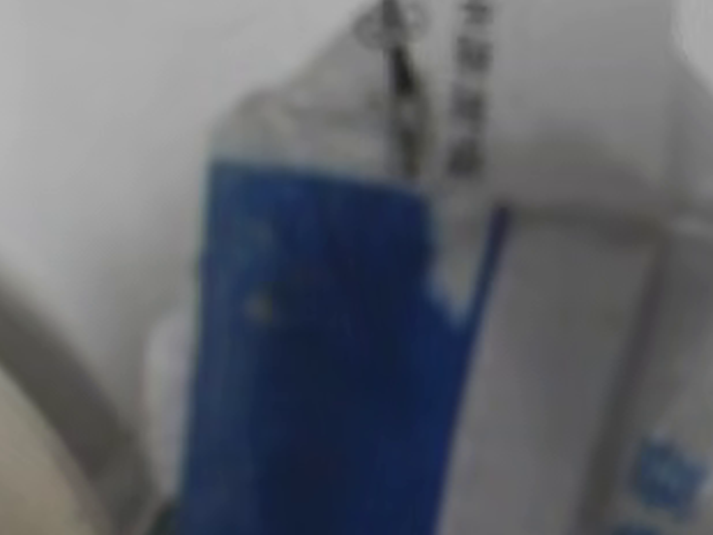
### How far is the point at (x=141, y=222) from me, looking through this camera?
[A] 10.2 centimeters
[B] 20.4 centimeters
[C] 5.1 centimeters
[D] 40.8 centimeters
B

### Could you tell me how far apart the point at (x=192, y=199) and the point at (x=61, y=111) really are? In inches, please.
1.1 inches.

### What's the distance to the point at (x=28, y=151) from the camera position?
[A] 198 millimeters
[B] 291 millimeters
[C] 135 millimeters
A

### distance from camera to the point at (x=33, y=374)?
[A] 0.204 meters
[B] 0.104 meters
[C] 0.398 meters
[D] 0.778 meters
A

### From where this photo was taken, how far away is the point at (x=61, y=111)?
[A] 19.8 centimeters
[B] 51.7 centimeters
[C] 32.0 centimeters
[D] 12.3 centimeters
A

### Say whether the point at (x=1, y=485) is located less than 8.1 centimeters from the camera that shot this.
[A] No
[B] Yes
A

